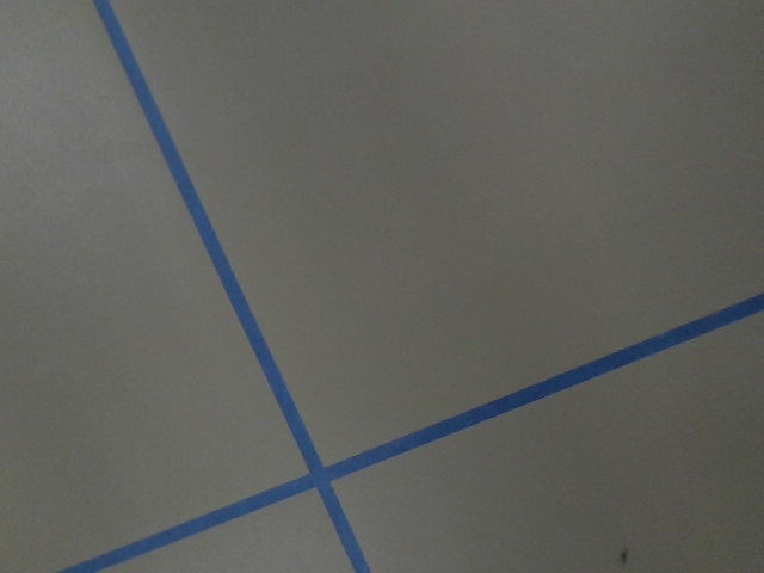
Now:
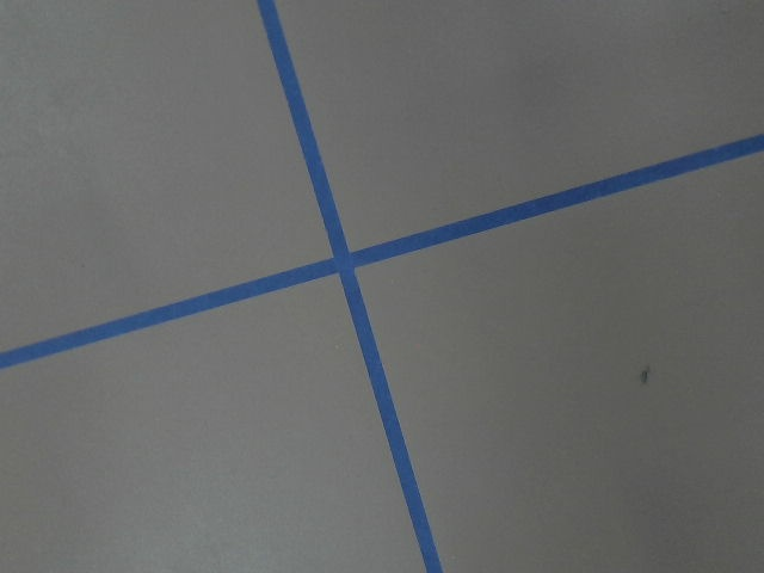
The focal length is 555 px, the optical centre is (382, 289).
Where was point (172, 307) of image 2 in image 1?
[170, 531]
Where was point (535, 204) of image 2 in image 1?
[492, 406]
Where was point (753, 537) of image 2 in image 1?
out of view
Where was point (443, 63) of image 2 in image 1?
[386, 287]
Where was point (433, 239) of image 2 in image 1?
[400, 447]
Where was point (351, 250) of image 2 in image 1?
[325, 465]
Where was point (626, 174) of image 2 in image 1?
[576, 369]
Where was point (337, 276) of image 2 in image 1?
[315, 490]
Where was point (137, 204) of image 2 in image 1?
[128, 443]
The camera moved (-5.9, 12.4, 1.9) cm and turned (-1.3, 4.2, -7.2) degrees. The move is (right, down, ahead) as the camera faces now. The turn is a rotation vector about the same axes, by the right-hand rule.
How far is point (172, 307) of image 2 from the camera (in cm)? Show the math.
Same point in image 1: (170, 531)
Lens distortion: small
With the camera's turn undone = (170, 531) rotated by (1.3, -4.2, 7.2) degrees = (95, 492)
Parallax in y = 492 - 307 = 185 px
Pixels from centre = 492 - 289 = 203 px
Depth = (focal length * move down - pixels from centre * move ahead) / parallax = (555 * 12.4 - 203 * 1.9) / 185 = (6882 - 385.7) / 185 = 6496.3 / 185 = 35.1 cm
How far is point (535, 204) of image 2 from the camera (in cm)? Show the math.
Same point in image 1: (492, 406)
Lens distortion: small
With the camera's turn undone = (492, 406) rotated by (1.3, -4.2, 7.2) degrees = (436, 402)
Parallax in y = 402 - 204 = 198 px
Pixels from centre = 402 - 289 = 113 px
Depth = (focal length * move down - pixels from centre * move ahead) / parallax = (555 * 12.4 - 113 * 1.9) / 198 = (6882 - 214.7) / 198 = 6667.3 / 198 = 33.7 cm
